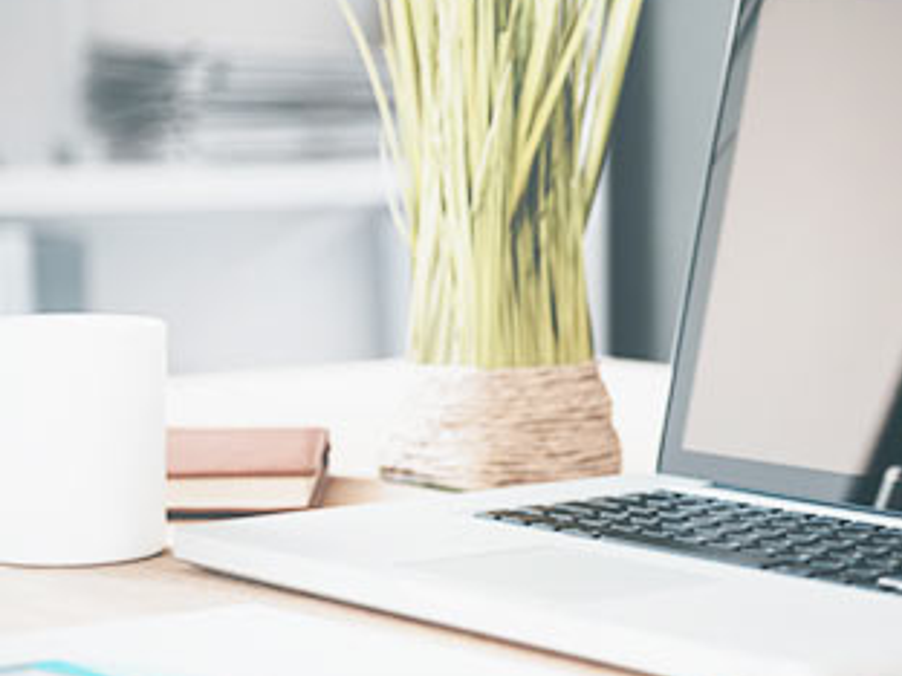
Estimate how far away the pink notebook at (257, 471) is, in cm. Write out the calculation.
Edges: (165, 469), (328, 466)
Real size ≈ 6.6 cm
Size in pixels = sqrt((328 - 165)^2 + (469 - 466)^2) = 163 px
Focal length ≈ 3150 px
Depth = focal length * real size / size in pixels = 3150 * 6.6 / 163 = 127.5 cm
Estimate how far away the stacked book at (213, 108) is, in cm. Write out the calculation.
Edges: (81, 99), (374, 102)
Real size ≈ 23.7 cm
Size in pixels = sqrt((374 - 81)^2 + (102 - 99)^2) = 293 px
Depth = focal length * real size / size in pixels = 3150 * 23.7 / 293 = 254.8 cm
